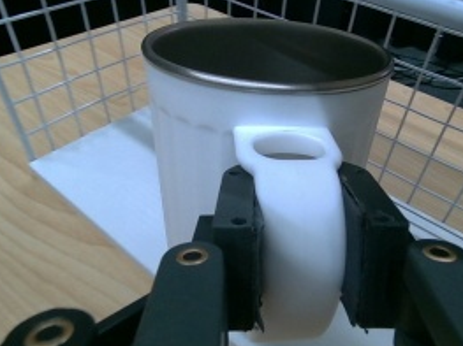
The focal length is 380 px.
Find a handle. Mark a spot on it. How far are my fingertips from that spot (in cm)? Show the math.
Where the fingertips would meet: at (291, 187), depth ~ 11.2 cm
Handle: at (300, 250), depth ~ 7.8 cm
Forward = object depth - fingertip depth = 7.8 - 11.2 = -3.4 cm
Right of the fingertips ~ -0.1 cm
Down from the fingertips ~ 1.1 cm
Total distance = sqrt(forward**2 + right**2 + down**2) = sqrt((-3.4)**2 + (-0.1)**2 + 1.1**2) = 3.6 cm
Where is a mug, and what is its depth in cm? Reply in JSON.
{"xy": [286, 125], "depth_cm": 9.8}
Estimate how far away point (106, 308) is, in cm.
21.5
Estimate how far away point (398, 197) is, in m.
0.295
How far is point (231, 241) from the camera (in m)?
0.070
